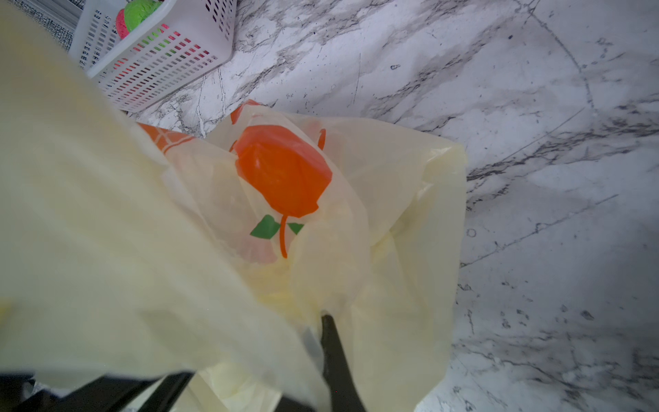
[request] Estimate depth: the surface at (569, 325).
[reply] 5.2 in
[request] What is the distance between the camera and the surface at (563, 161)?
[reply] 5.9 in
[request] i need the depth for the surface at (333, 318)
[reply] 3.6 in
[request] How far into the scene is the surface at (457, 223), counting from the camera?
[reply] 6.6 in
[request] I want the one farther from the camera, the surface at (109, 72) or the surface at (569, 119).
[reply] the surface at (109, 72)
